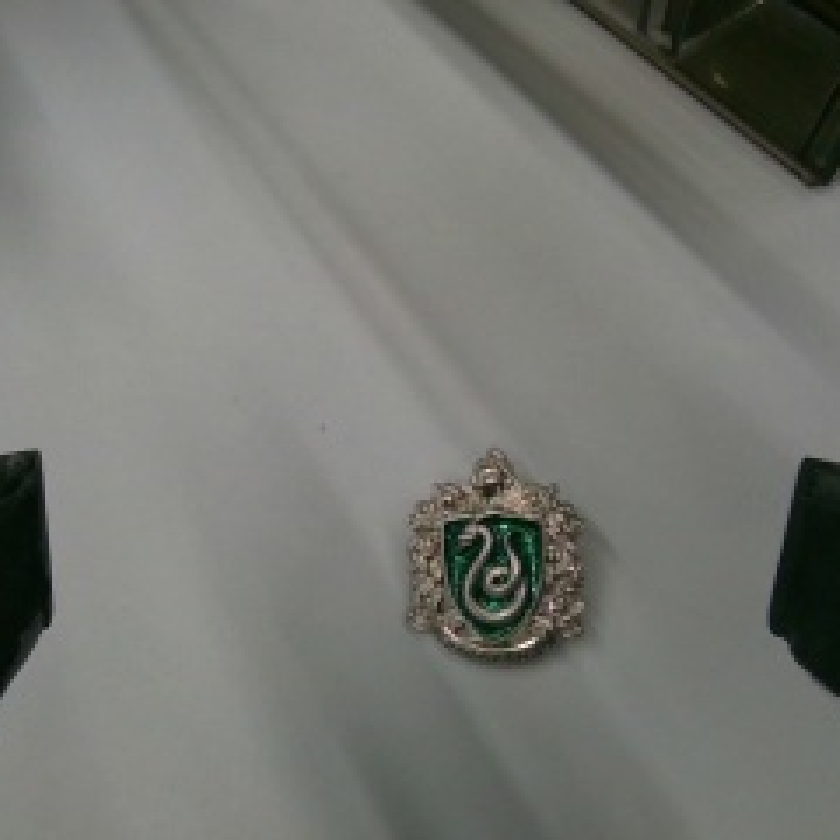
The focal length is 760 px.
Determine whether the silver crest badge at <495, 544> is narrower than 2 cm.
Options: Yes | No
No
depth of the silver crest badge at <495, 544>
Options: 14.3 cm | 30.7 cm
14.3 cm
